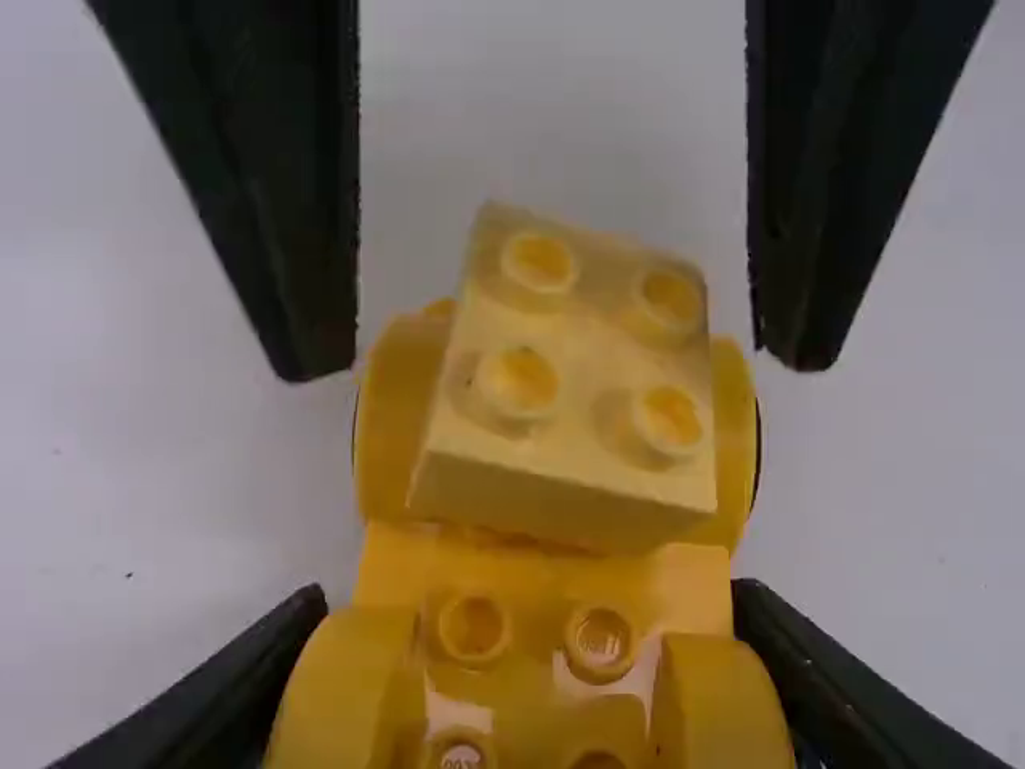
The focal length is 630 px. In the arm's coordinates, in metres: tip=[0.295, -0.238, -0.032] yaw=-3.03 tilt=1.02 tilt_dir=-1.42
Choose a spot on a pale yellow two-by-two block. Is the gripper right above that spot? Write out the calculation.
Pale yellow two-by-two block: pixel (562, 386)
Where the gripper would land: (529, 617)
Offset right in the image ≈ 0.006 m
Offset up in the image ≈ 0.014 m
Image right, in the arm's axes = (cos(yaw), sin(yaw)) = (cos(-3.03), sin(-3.03)) = (-0.994, -0.111)
Image up, in the arm's axes = (-sin(yaw), cos(yaw)) = (0.111, -0.994)
Move = offset right · image right + offset up · image up = 0.006 · (-0.994, -0.111) + 0.014 · (0.111, -0.994) = (-0.004, -0.015) m
Target = tip + move = (0.295, -0.238) + (-0.004, -0.015) = (0.291, -0.253) m
Distance to move = √((-0.004)² + (-0.015)²) = 0.016 m
Lined up (within 0.02 m)? 0.016 < 0.02, so yes
